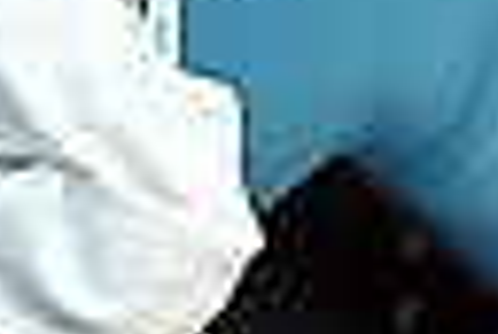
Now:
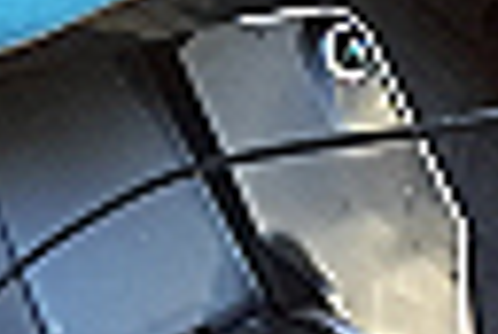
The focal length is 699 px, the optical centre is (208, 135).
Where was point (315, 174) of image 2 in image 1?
out of view
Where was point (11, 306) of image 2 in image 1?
out of view
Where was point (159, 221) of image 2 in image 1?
out of view
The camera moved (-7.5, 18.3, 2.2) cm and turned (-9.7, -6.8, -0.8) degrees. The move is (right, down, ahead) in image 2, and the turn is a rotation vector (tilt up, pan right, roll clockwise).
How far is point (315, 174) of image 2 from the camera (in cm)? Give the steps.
Match in image 1: out of view, so can't triangulate
Depth ≈ 63.5 cm
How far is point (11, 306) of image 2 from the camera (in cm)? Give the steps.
Match in image 1: out of view, so can't triangulate
Depth ≈ 46.6 cm
